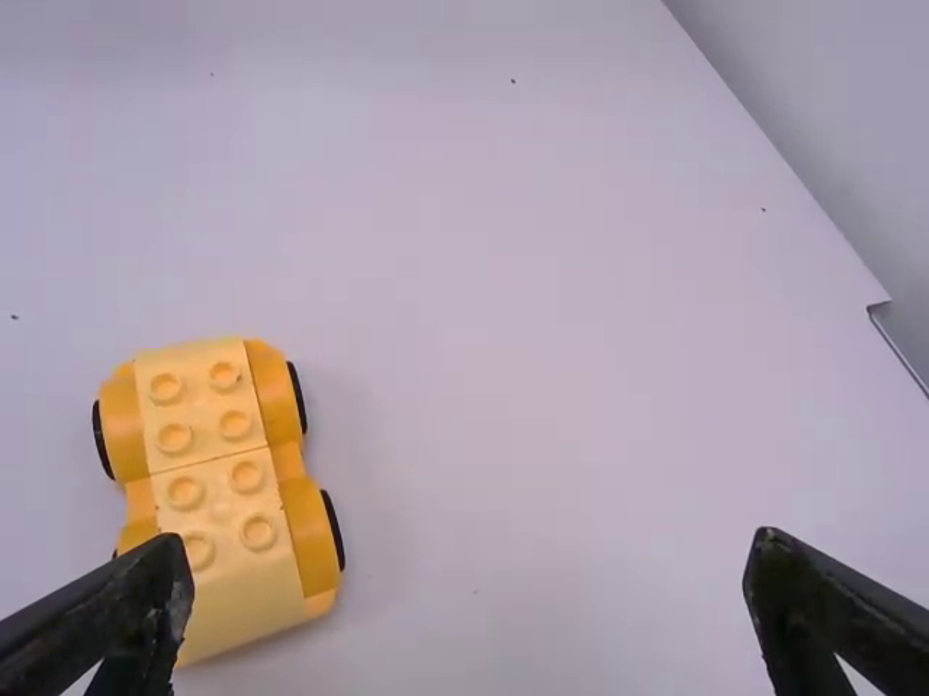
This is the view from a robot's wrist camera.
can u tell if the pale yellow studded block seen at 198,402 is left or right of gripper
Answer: left
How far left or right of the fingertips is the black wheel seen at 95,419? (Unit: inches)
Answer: left by 4.4 inches
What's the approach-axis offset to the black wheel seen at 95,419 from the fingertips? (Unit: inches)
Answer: ~2.8 inches
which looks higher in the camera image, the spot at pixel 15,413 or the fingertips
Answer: the spot at pixel 15,413
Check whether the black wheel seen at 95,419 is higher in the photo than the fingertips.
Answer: yes
